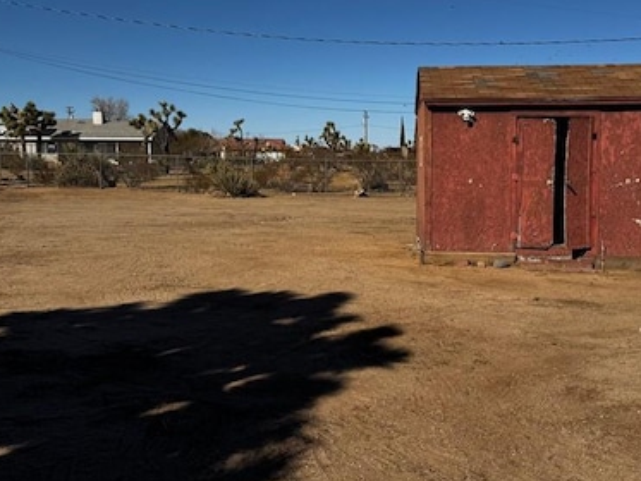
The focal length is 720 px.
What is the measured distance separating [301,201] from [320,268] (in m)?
16.6

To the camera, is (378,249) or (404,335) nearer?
(404,335)

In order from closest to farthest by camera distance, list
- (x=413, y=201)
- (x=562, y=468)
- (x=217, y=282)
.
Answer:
(x=562, y=468) → (x=217, y=282) → (x=413, y=201)

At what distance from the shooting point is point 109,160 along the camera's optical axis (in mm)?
37590

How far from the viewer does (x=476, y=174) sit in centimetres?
1157

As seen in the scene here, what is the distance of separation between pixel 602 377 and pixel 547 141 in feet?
20.3

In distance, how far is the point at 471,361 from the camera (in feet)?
20.8

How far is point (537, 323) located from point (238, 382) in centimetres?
357

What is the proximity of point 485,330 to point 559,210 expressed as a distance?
198 inches

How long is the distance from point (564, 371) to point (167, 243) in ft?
32.0

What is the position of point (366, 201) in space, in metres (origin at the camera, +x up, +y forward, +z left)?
(1.53, 28.27, -1.85)

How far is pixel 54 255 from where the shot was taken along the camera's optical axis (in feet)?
41.0

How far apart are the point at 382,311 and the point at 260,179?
28.1 metres

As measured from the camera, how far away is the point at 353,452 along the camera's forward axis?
176 inches

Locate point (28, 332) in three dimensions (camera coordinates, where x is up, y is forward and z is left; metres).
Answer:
(-0.91, 7.38, 2.91)

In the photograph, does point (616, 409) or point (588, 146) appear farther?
point (588, 146)

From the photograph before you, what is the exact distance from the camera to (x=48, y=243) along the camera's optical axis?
1409 centimetres

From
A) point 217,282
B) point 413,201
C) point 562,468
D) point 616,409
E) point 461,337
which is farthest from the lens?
point 413,201

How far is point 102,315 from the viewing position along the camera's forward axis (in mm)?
8168

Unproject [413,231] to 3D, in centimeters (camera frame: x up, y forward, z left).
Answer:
(23, 1686, -220)

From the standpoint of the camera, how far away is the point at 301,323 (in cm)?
776

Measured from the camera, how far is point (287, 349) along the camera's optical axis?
679 cm
